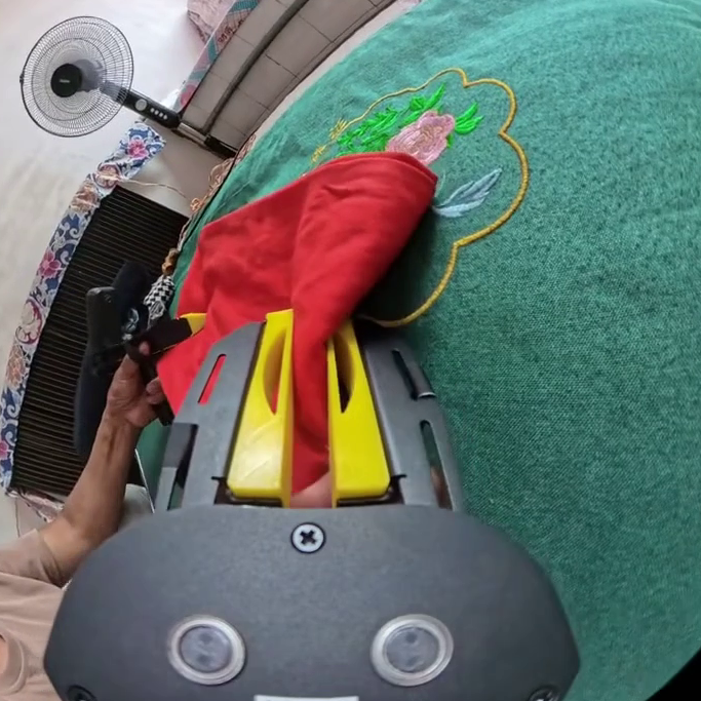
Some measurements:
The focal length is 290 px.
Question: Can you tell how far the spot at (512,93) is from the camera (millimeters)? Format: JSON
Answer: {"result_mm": 129}

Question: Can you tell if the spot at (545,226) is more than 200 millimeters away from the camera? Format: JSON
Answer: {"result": false}

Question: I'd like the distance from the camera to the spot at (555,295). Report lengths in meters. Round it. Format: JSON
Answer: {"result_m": 0.11}

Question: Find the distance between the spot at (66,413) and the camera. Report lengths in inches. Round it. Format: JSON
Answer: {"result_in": 33}

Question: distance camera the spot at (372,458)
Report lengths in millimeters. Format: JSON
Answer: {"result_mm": 71}

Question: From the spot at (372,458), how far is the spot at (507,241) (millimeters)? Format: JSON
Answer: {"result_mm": 121}

